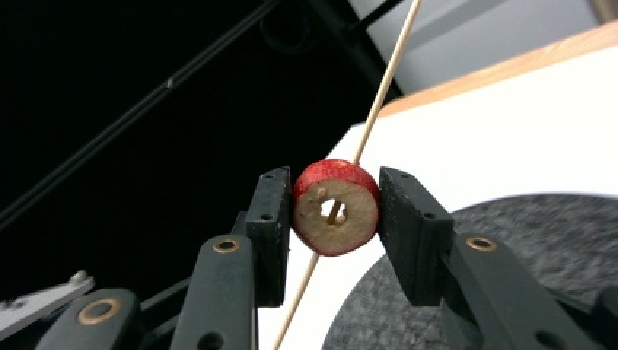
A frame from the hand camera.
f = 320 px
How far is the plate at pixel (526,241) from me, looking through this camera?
Close to 175 mm.
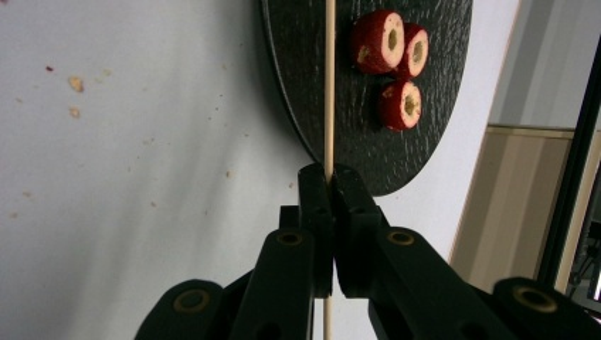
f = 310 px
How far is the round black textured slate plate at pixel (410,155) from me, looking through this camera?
Close to 207 mm.
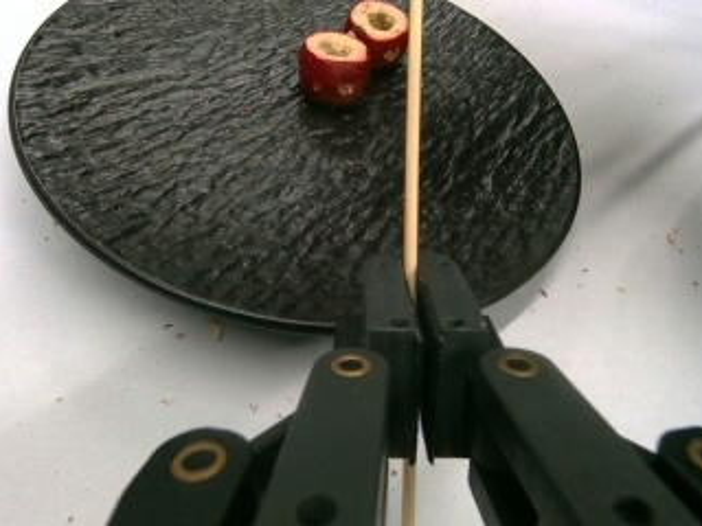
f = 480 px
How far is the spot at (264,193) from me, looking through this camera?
Close to 161 mm.
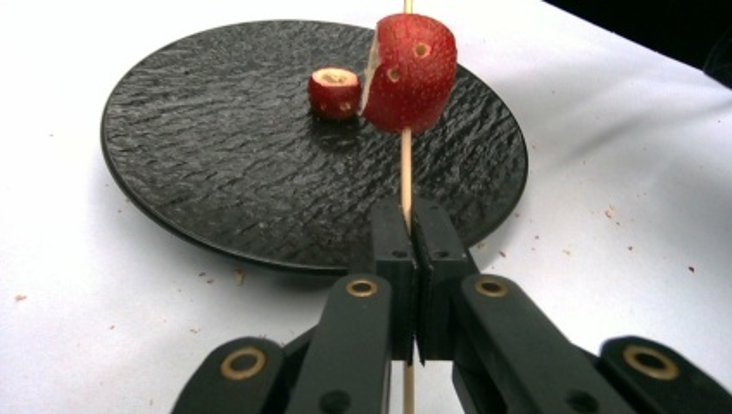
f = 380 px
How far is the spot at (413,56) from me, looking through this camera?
Close to 94 mm.
